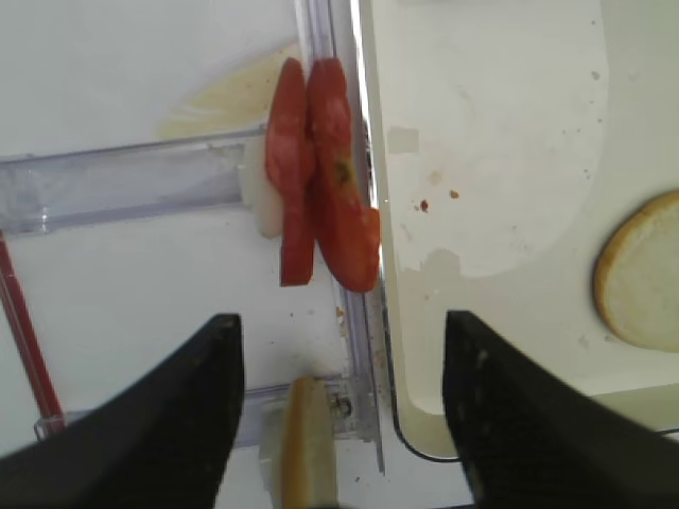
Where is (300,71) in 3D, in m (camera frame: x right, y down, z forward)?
(-0.016, -0.062, 0.203)

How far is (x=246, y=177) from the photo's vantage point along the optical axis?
8.04 inches

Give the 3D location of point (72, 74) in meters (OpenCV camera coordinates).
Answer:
(-0.119, -0.069, 0.233)

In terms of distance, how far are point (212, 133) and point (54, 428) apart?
0.19 metres

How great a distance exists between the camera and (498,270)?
267mm

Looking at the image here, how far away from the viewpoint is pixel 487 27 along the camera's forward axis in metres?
0.23

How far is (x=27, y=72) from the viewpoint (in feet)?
0.76

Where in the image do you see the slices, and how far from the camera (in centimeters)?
(319,175), 19.9 centimeters

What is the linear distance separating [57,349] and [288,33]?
0.20m

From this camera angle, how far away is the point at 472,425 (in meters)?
0.10

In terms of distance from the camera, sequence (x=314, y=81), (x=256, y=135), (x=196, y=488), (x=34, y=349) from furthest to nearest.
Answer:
(x=34, y=349) → (x=256, y=135) → (x=314, y=81) → (x=196, y=488)

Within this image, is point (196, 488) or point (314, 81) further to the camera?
point (314, 81)

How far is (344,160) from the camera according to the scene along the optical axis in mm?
191

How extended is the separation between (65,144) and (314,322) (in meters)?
0.15

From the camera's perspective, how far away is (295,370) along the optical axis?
11.12 inches

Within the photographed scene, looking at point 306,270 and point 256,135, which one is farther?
point 256,135

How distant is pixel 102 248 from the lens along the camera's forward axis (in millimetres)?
257

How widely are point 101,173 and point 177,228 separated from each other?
1.68 inches
